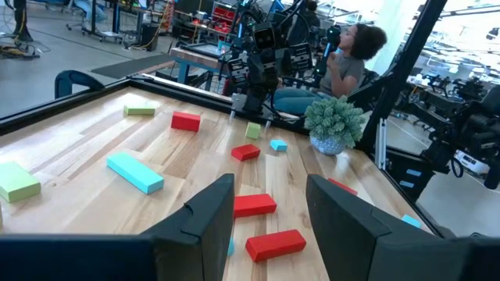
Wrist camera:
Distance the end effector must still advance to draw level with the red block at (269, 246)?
Around 0.142 metres.

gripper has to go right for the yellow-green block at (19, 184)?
No.

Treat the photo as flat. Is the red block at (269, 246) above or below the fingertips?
Below.

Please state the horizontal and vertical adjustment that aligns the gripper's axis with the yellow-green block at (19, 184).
Left by 0.269 metres, down by 0.083 metres.

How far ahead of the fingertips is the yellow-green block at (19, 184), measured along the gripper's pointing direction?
Around 0.149 metres.

